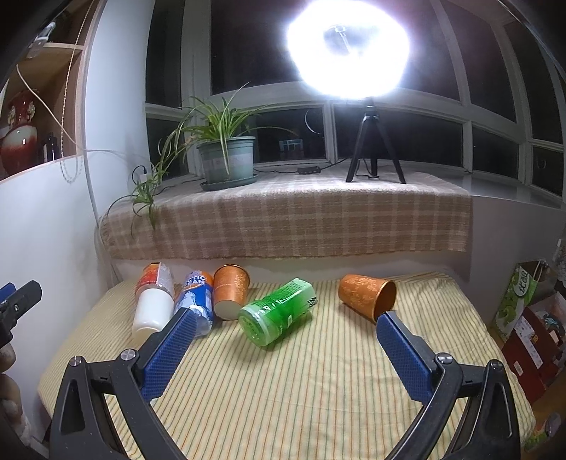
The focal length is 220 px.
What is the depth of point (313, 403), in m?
0.211
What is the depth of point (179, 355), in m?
0.085
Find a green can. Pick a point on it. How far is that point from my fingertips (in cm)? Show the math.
Where the fingertips would meet: at (286, 304), depth ≈ 12.9 cm
Green can: at (278, 311), depth ≈ 30.2 cm
Forward = object depth - fingertip depth = 30.2 - 12.9 = 17.3 cm
Right of the fingertips ≈ -1.1 cm
Down from the fingertips ≈ 6.0 cm
Straight-line distance = sqrt(forward^2 + right^2 + down^2) = sqrt(17.3^2 + (-1.1)^2 + 6.0^2) = 18.3 cm
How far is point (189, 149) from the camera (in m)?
1.033
